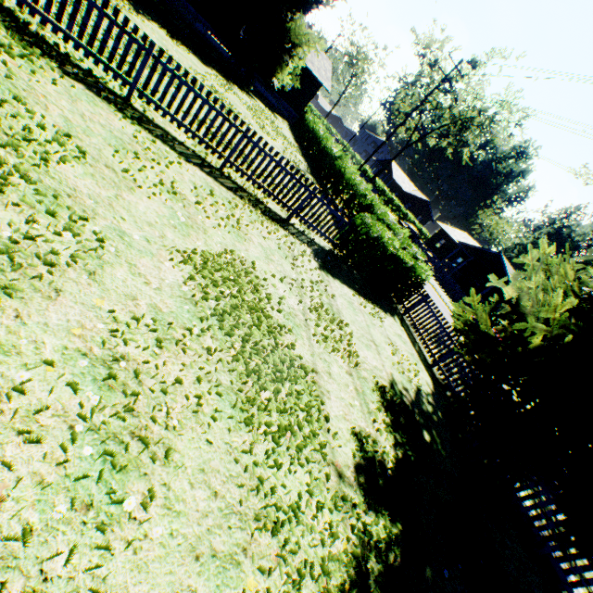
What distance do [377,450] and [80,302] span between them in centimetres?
473

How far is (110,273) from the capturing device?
3543 mm

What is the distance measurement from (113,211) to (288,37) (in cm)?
2376

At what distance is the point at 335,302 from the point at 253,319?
3562 millimetres

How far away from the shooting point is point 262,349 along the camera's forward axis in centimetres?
452

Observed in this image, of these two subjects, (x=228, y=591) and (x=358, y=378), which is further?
(x=358, y=378)

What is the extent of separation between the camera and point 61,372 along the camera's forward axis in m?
2.55

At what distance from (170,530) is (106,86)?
8.47 meters

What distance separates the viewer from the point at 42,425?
7.36ft

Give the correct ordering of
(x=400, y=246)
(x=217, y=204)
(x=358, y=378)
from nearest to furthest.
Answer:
(x=358, y=378) → (x=217, y=204) → (x=400, y=246)

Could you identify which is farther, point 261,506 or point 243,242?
point 243,242

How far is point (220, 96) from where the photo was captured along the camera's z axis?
14352mm

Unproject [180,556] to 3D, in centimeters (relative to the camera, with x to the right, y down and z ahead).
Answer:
(-91, 203, 232)

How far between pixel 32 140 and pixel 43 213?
4.70 feet

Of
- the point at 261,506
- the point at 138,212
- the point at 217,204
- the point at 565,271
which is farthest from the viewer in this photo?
the point at 565,271

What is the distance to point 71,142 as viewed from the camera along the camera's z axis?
4586 mm

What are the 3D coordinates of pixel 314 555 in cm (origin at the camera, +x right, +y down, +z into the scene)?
(19, 269, 308)

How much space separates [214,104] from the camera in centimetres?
730

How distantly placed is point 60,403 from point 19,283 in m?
1.25

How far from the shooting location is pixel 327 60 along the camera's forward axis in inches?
1212

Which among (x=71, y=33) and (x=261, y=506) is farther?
(x=71, y=33)

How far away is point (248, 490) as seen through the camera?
9.82 ft

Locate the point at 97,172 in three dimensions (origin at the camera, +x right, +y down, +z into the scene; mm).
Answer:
(-3053, -1900, 4555)
